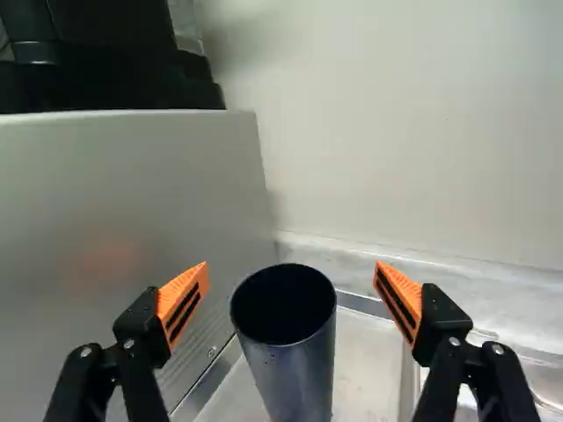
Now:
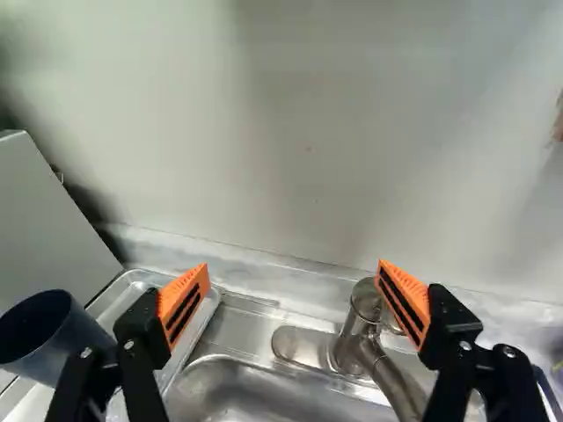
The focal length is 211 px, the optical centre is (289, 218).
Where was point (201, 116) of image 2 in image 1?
[450, 80]
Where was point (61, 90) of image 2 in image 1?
[277, 85]
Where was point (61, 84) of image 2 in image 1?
[279, 79]
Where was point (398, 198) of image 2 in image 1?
out of view
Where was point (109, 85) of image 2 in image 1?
[339, 68]
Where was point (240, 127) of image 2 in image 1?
[503, 85]
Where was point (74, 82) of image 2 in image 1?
[297, 73]
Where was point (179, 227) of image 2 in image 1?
[351, 229]
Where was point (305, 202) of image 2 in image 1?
out of view
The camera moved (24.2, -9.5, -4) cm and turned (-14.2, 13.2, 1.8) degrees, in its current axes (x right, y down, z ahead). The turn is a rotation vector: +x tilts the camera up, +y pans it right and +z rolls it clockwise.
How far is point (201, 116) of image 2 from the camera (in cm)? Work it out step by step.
Same point in image 1: (450, 80)
Lens distortion: small
Without the rotation = (450, 80) rotated by (14.2, -13.2, -1.8) degrees = (402, 14)
Shift in x = 402 - 201 = 201 px
Pixels from centre = 402 - 289 = 113 px
Depth = (focal length * move right - pixels from centre * move ahead) / shift = (211 * 24.2 - 113 * (-4)) / 201 = (5106.2 - (-452)) / 201 = 5558.2 / 201 = 27.7 cm
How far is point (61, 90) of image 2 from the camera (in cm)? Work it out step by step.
Same point in image 1: (277, 85)
Lens distortion: too large to triangulate
Depth by eye ≈ 29.9 cm
